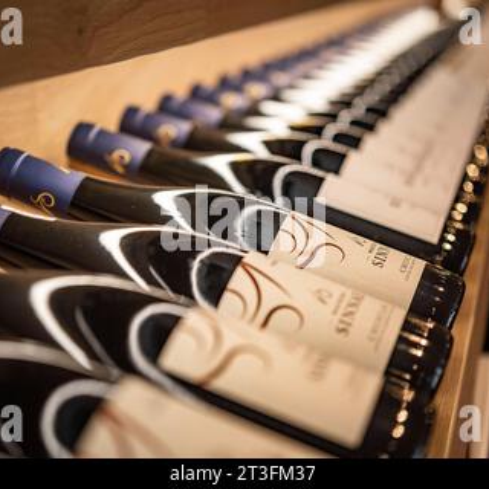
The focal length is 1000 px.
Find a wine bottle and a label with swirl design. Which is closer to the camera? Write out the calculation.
Wine bottle: at (236, 226), depth ≈ 58.8 cm
Label with swirl design: at (174, 430), depth ≈ 42.7 cm
Compare the depths: 42.7 < 58.8
Closer: label with swirl design
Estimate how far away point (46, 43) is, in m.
0.55
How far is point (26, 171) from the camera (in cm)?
56.9
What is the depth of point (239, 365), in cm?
44.8
